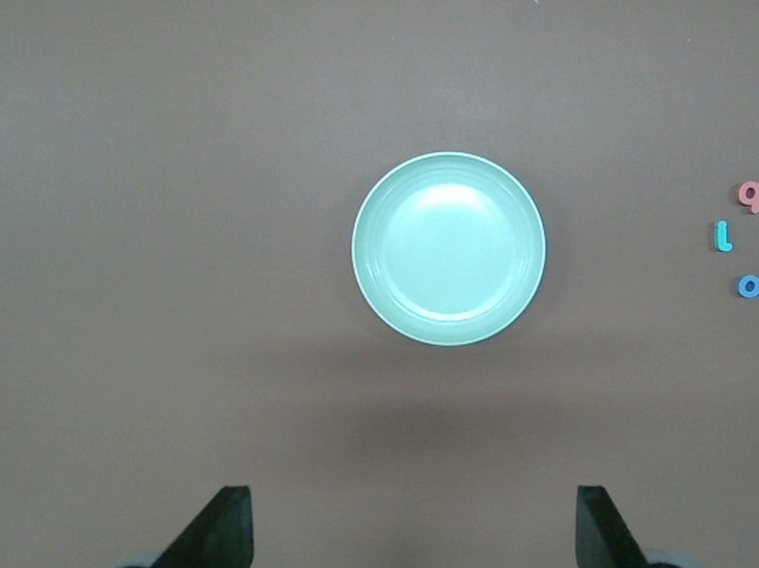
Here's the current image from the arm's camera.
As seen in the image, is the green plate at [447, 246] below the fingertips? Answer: No.
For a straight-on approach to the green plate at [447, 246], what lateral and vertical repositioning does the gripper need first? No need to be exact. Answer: Right: 1 centimeter and up: 7 centimeters.
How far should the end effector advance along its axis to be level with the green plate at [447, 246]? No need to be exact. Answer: 42 centimeters.
